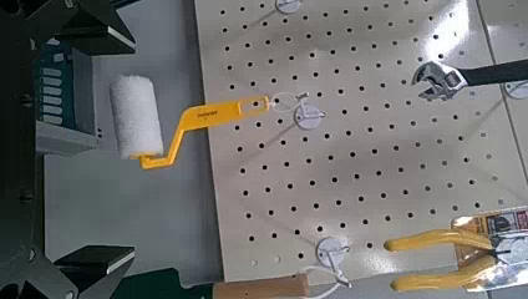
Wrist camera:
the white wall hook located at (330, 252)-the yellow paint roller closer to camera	the yellow paint roller
